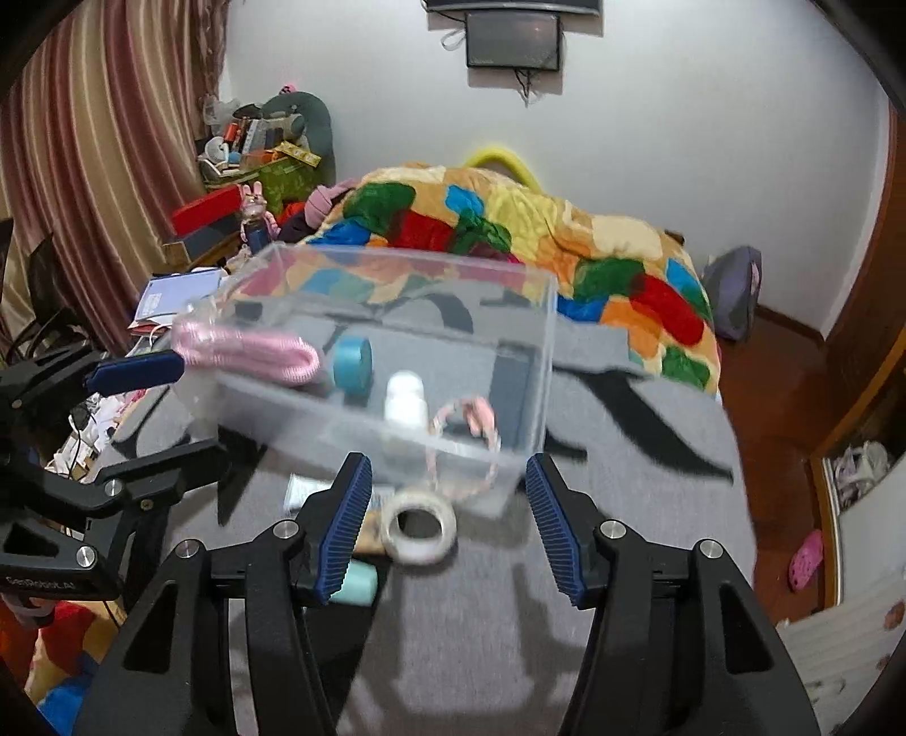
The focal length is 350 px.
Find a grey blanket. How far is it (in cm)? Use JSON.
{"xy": [476, 645], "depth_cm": 13.7}
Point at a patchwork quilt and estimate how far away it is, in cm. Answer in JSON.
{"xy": [621, 272], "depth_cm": 60.1}
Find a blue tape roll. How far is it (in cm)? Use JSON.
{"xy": [350, 351], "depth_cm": 23.2}
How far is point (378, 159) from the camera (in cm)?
152.8
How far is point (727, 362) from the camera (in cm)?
113.5
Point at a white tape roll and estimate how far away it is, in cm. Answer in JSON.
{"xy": [410, 550], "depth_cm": 15.5}
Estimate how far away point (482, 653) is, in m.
0.133
